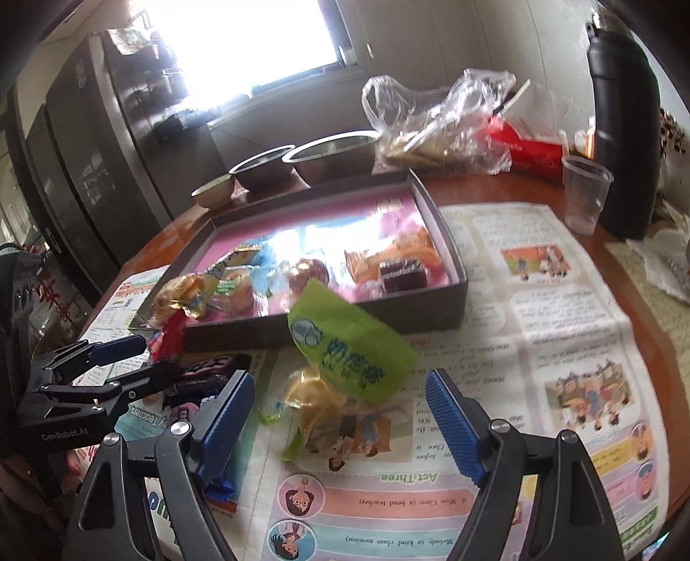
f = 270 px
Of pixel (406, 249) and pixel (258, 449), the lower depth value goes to pixel (258, 449).
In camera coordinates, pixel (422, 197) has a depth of 256 mm.
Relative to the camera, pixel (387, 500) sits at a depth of 103 mm.
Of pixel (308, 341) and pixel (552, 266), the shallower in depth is pixel (308, 341).
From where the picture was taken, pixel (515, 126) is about 289 mm away.
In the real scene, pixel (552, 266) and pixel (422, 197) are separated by 149 mm, point to point.
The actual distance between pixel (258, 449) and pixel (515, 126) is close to 523 mm.
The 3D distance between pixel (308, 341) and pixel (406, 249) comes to 99 mm.
